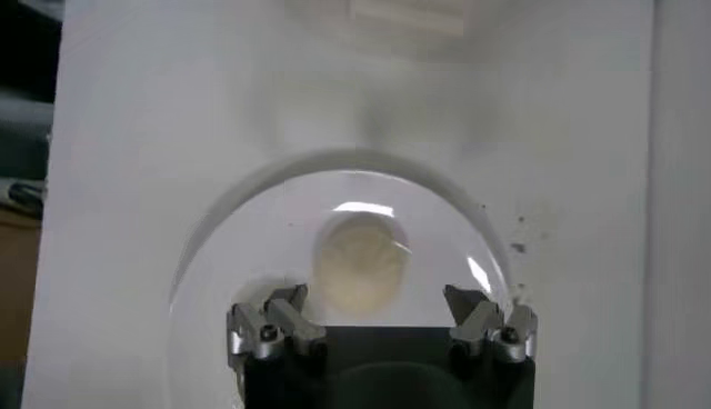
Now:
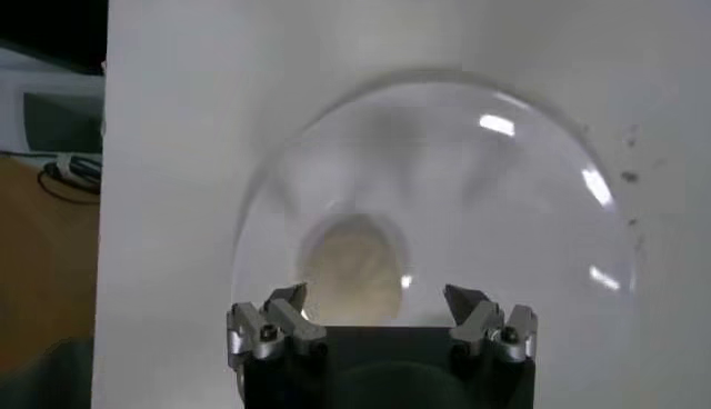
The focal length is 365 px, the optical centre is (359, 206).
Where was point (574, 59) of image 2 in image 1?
[475, 147]
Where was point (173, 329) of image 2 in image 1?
[106, 384]
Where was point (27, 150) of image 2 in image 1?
out of view
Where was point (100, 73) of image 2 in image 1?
[50, 101]
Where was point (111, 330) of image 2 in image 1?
[41, 387]
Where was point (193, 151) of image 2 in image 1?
[134, 219]
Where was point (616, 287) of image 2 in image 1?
hidden
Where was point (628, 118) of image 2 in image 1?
[518, 198]
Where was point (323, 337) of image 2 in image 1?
on the gripper
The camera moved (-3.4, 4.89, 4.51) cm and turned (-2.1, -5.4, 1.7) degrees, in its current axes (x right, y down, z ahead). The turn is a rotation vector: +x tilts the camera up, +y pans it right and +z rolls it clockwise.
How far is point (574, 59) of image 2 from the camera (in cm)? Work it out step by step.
In image 1: (475, 147)
Lens distortion: small
With the camera's turn undone = (475, 147) rotated by (2.1, 5.4, -1.7) degrees = (513, 127)
Parallax in y = 127 - 59 = 68 px
Pixels from centre = 127 - 206 = -79 px
Depth = (focal length * move down - pixels from centre * move ahead) / parallax = (365 * 4.89 - (-79) * 4.51) / 68 = (1784.85 - (-356.29)) / 68 = 2141.14 / 68 = 31.5 cm
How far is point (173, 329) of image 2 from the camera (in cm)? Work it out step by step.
In image 1: (106, 384)
Lens distortion: small
With the camera's turn undone = (106, 384) rotated by (2.1, 5.4, -1.7) degrees = (162, 365)
Parallax in y = 365 - 329 = 36 px
Pixels from centre = 365 - 206 = 159 px
Depth = (focal length * move down - pixels from centre * move ahead) / parallax = (365 * 4.89 - 159 * 4.51) / 36 = (1784.85 - 717.09) / 36 = 1067.76 / 36 = 29.7 cm
